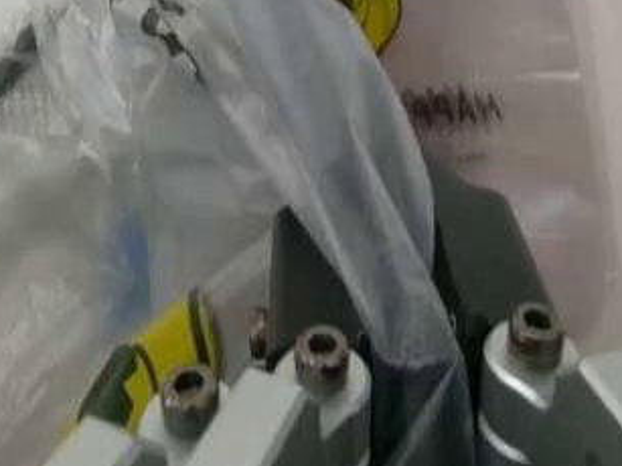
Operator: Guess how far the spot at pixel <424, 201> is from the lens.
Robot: Around 0.11 m.
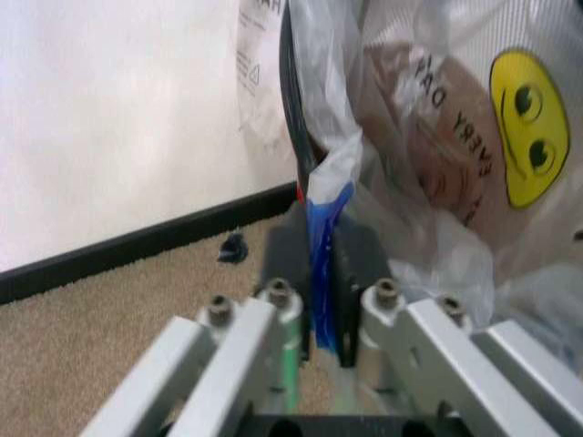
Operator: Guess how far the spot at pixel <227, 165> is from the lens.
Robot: Around 0.49 m.
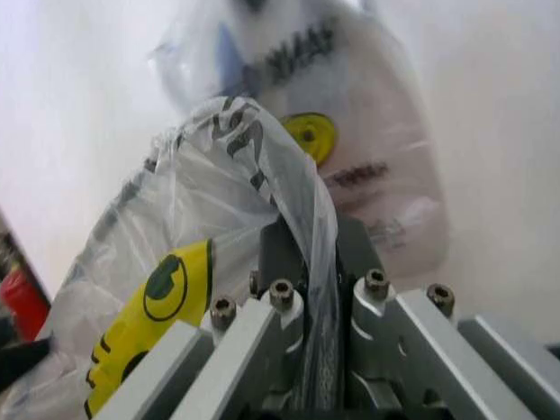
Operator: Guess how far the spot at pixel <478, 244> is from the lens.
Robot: Around 0.38 m.
